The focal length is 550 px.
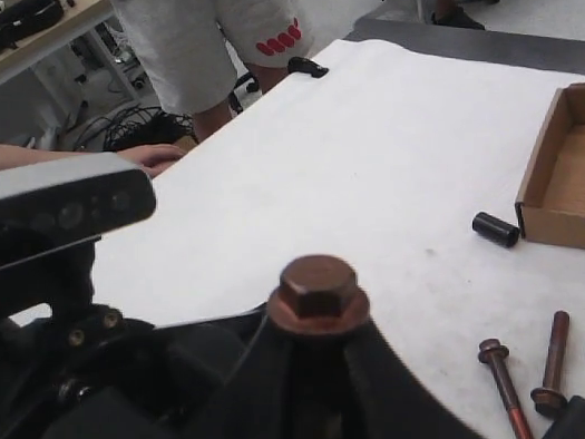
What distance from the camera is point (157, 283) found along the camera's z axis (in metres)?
0.56

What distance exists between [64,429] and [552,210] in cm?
39.9

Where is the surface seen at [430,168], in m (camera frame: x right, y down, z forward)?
(0.136, -0.050, 0.533)

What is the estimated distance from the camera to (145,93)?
3038 millimetres

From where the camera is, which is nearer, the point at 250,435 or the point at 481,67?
the point at 250,435

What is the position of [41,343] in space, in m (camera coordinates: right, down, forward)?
(-0.086, 0.043, 0.195)

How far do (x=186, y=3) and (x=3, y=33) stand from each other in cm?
86.5

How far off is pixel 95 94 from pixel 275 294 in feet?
11.37

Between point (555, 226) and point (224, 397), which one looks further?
point (555, 226)

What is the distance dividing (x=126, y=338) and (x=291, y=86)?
2.083ft

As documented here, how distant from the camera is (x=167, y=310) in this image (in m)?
0.53

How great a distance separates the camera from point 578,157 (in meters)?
0.47

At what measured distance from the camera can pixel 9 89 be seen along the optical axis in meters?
2.44

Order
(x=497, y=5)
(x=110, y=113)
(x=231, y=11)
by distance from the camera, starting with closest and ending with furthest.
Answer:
(x=231, y=11), (x=497, y=5), (x=110, y=113)

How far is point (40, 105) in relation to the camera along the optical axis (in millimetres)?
2514

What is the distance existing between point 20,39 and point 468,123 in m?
1.50

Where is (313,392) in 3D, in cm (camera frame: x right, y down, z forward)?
(0.4, 3.4, 11.0)

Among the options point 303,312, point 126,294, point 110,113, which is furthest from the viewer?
point 110,113

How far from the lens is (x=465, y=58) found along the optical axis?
25.92 inches

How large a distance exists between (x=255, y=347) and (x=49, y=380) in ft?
0.35

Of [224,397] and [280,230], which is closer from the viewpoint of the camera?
[224,397]

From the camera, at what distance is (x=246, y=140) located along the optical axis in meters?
0.71

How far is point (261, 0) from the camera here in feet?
3.50
